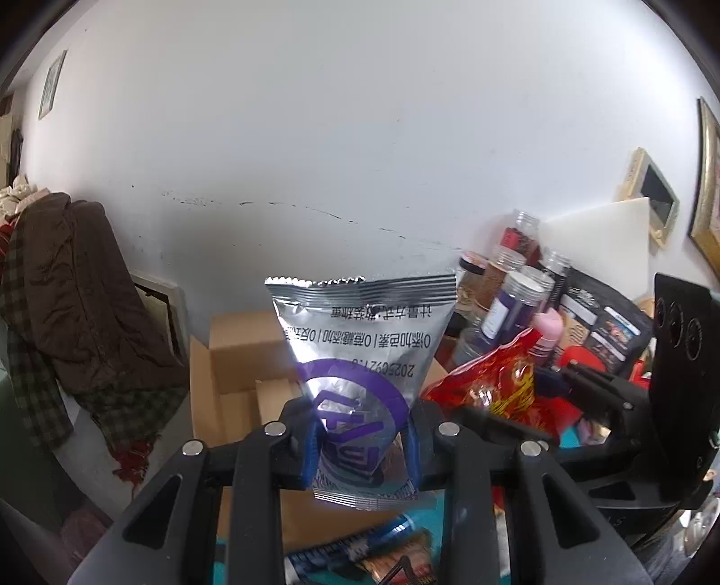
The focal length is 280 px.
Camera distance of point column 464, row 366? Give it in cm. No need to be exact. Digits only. 12
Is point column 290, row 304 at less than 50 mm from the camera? no
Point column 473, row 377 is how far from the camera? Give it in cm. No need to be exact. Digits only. 12
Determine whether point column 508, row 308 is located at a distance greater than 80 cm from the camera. no
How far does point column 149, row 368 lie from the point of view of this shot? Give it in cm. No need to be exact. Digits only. 56
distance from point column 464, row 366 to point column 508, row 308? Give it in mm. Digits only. 243
